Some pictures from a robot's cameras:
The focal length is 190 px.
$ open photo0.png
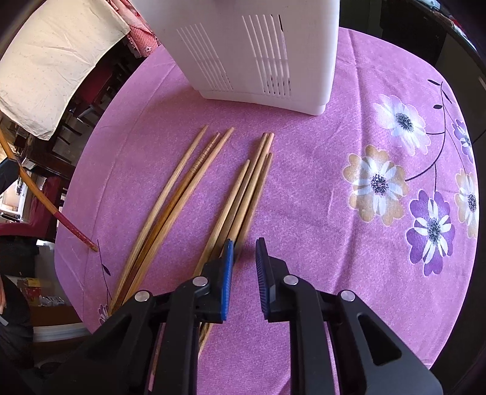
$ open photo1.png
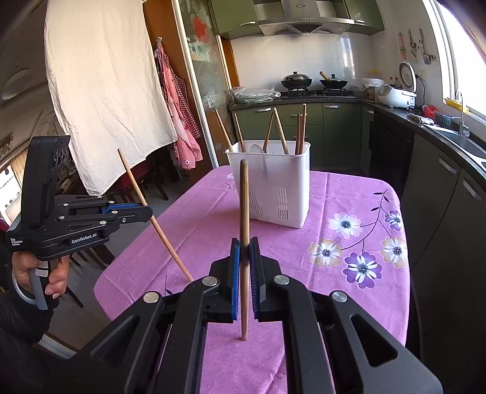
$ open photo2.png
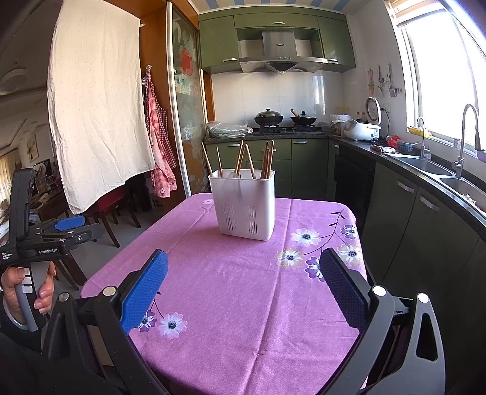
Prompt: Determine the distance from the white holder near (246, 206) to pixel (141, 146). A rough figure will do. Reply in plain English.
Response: The vector from the white holder near (246, 206) to pixel (141, 146) has a length of 119 centimetres.

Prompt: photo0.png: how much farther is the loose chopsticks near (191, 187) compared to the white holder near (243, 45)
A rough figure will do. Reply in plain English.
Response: The distance from the camera to the loose chopsticks near (191, 187) exceeds that to the white holder near (243, 45) by 6 centimetres.

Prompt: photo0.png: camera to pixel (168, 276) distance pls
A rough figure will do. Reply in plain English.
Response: Pixel (168, 276) appears at a camera distance of 14 centimetres.

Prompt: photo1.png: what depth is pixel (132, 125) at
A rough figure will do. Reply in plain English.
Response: The range from the camera to pixel (132, 125) is 99 centimetres.

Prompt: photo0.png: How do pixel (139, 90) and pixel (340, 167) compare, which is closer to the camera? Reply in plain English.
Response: Of the two, pixel (139, 90) and pixel (340, 167), the one nearest the camera is pixel (340, 167).

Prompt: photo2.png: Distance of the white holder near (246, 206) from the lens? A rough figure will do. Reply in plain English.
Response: In camera coordinates, the white holder near (246, 206) has a depth of 41 centimetres.

